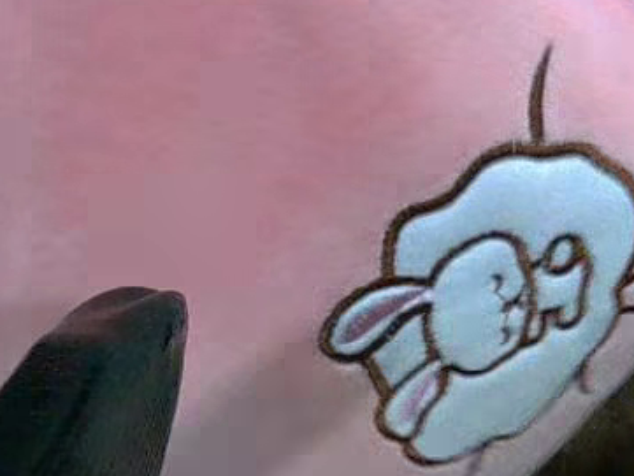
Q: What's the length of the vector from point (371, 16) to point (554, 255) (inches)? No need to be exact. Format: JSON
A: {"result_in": 3}
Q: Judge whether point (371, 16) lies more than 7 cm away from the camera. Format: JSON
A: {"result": true}
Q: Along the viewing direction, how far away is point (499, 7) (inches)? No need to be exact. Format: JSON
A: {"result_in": 6}
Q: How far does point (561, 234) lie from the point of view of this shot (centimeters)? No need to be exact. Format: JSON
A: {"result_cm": 18}
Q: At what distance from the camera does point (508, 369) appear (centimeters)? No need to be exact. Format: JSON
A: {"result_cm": 20}
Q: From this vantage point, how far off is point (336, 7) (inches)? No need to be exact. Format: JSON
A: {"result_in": 6}
